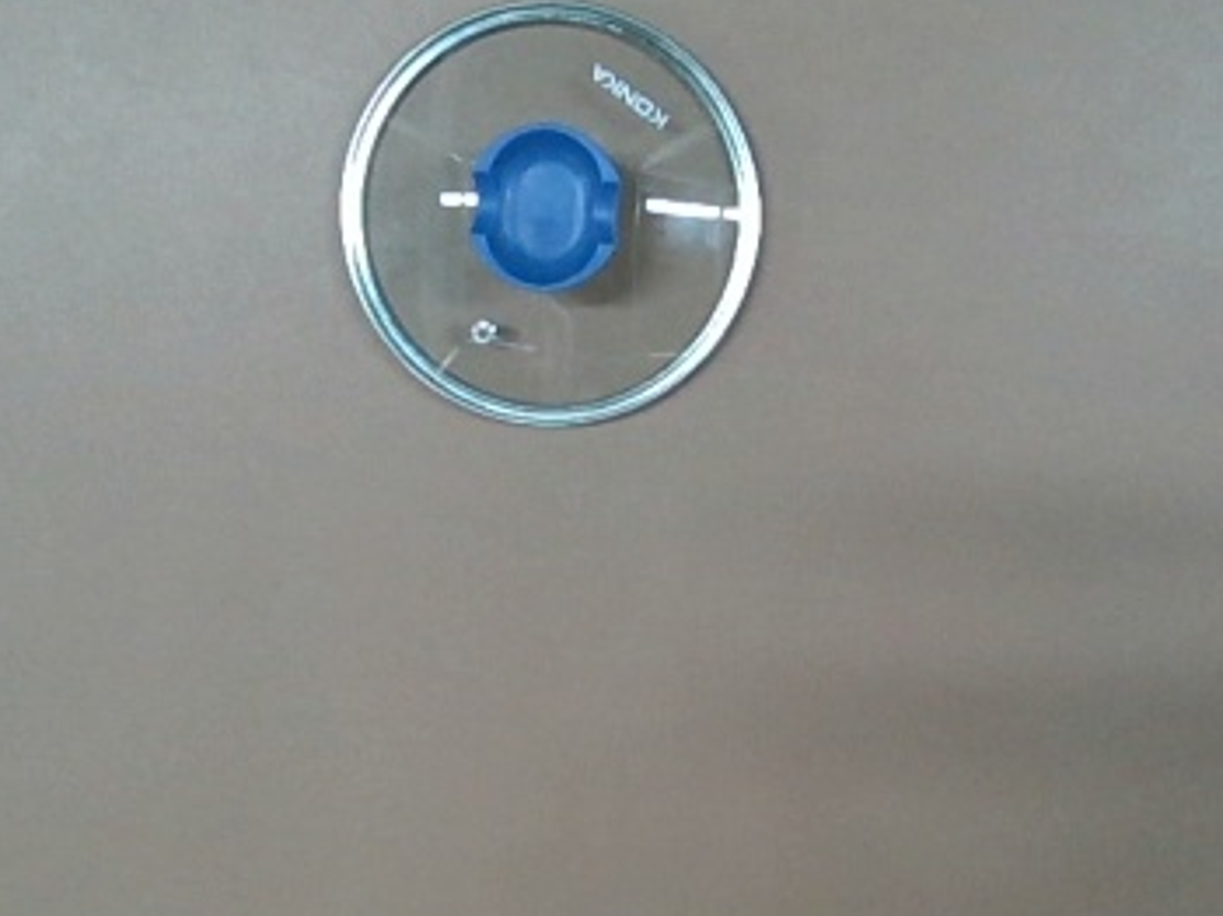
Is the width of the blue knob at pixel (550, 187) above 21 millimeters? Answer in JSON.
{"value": true}
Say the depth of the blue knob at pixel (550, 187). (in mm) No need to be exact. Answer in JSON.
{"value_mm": 508}
